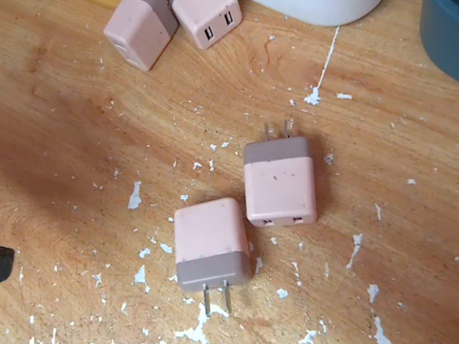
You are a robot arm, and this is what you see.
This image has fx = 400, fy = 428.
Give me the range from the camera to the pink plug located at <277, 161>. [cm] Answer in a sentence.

The pink plug located at <277, 161> lies at roughly 23.6 centimetres from the camera.

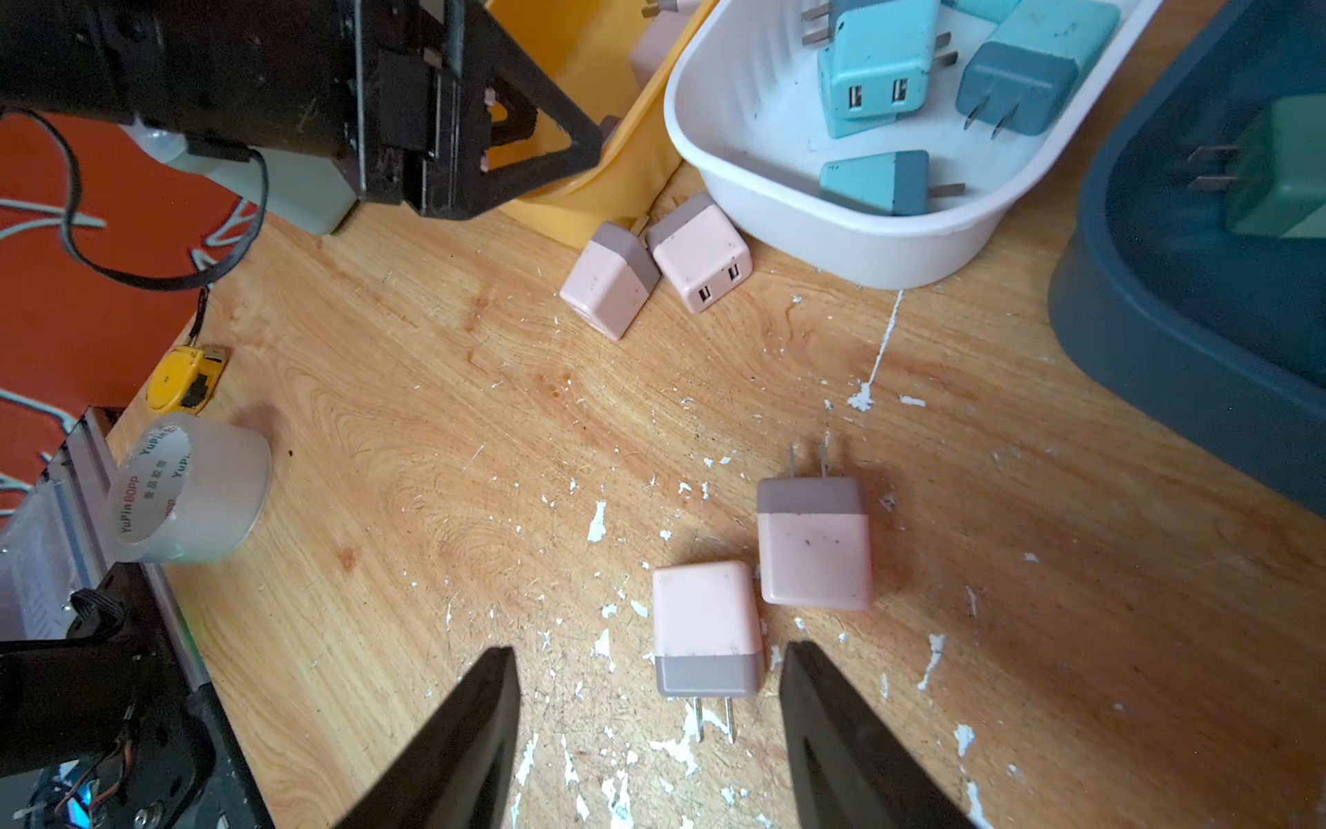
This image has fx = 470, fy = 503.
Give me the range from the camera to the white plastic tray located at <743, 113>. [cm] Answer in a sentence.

The white plastic tray located at <743, 113> lies at roughly 26.7 centimetres from the camera.

